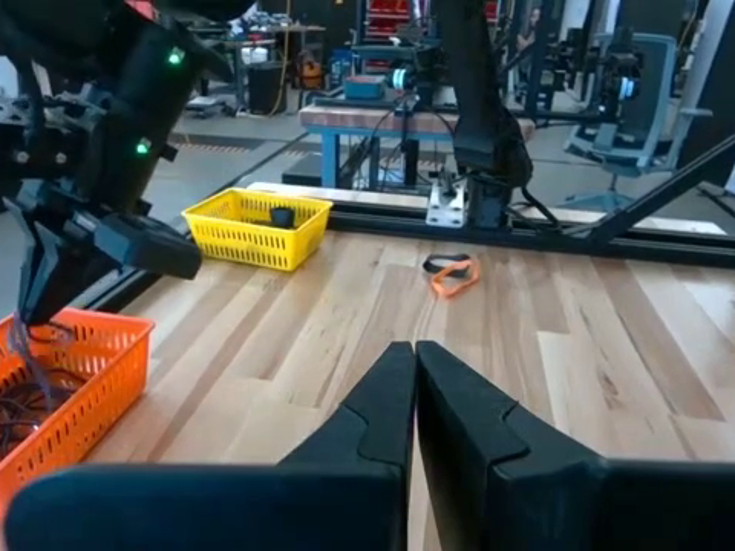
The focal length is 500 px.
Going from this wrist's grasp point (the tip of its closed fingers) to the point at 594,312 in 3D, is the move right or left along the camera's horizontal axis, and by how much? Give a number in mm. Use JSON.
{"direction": "right", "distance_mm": 227}

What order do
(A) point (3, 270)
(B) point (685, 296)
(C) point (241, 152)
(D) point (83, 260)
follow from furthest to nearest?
(C) point (241, 152) > (A) point (3, 270) > (B) point (685, 296) > (D) point (83, 260)

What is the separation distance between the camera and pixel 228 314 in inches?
19.40

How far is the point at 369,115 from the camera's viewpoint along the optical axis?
66.24 inches

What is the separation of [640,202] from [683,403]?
306 mm

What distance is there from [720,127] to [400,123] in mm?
3130

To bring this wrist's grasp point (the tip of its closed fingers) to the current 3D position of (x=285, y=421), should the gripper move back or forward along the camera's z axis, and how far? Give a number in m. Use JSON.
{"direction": "forward", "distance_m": 0.254}

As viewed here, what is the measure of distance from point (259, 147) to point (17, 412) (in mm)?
4562

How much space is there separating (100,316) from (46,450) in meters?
0.12

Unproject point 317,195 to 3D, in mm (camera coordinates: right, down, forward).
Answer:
(-81, -131, 811)

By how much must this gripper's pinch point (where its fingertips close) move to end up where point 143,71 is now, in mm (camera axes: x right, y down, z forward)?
(-143, -141, 183)

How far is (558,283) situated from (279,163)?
150.72 inches

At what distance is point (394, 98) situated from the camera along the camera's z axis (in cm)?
182.2

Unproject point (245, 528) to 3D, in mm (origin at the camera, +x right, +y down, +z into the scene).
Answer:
(-9, 18, 36)

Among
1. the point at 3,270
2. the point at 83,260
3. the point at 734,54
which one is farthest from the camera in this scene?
the point at 734,54

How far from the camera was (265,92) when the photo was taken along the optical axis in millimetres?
5638

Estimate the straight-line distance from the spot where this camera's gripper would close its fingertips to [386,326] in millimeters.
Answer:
373

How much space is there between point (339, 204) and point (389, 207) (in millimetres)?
76

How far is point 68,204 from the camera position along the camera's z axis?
0.29m

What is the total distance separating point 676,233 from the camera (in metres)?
0.67

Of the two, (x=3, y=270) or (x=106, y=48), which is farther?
(x=3, y=270)

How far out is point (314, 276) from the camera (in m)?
0.57

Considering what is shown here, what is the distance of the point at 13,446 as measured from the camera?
0.33m

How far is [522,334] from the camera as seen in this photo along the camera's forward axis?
47.5 centimetres

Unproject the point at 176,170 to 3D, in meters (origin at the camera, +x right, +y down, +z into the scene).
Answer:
(-1.504, -0.827, 3.924)

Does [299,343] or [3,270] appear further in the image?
[3,270]
